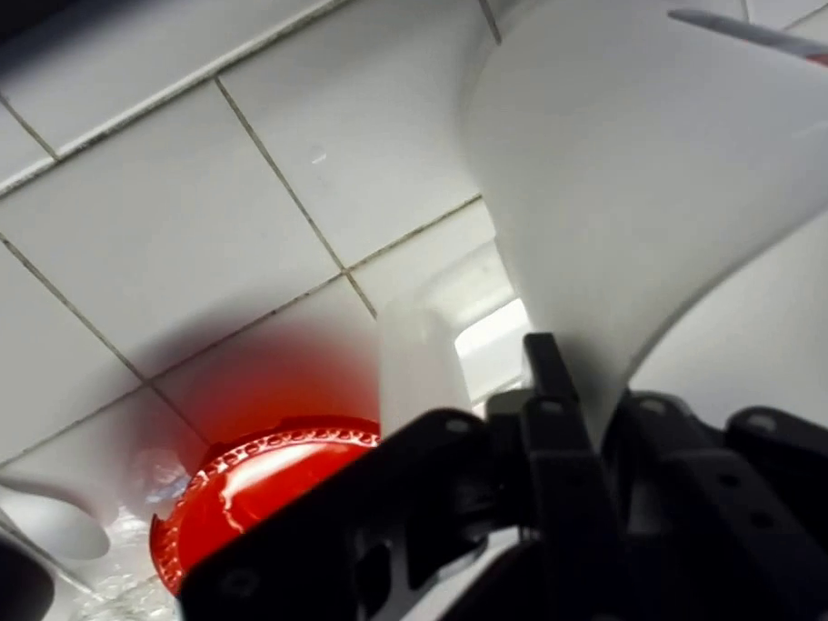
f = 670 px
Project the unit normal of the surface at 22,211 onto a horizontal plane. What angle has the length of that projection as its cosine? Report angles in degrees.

90 deg

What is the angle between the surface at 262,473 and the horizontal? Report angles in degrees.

8 deg

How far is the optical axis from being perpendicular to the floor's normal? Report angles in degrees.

57 deg

